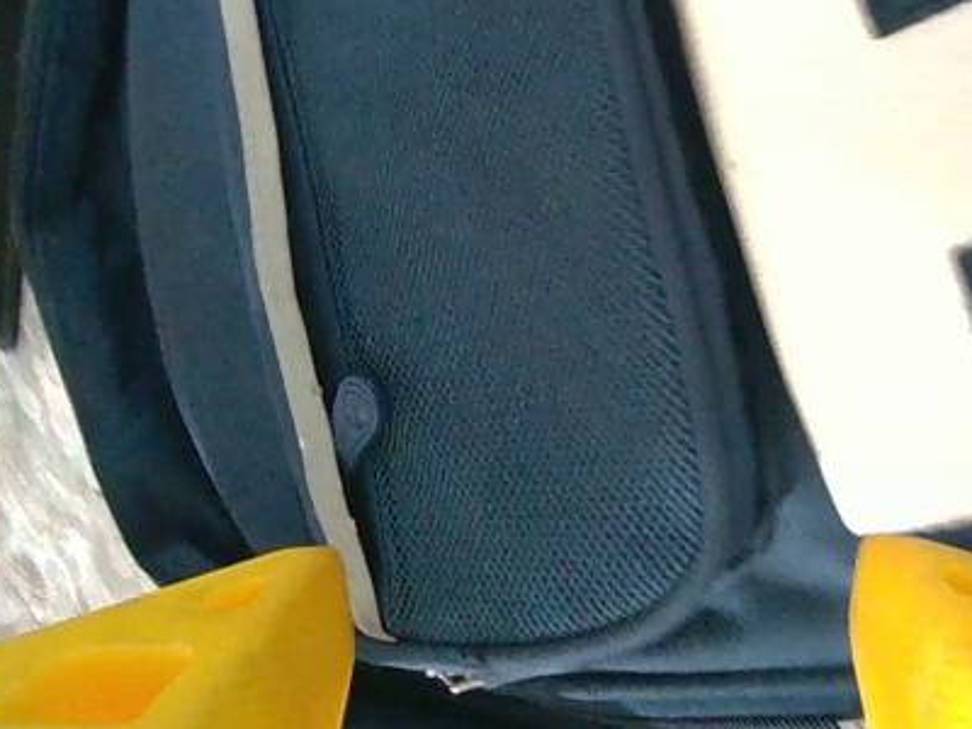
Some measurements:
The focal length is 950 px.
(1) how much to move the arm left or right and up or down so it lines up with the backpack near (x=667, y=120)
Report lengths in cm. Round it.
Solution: 1 cm to the right, 2 cm up
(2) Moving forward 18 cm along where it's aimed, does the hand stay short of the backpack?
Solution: No
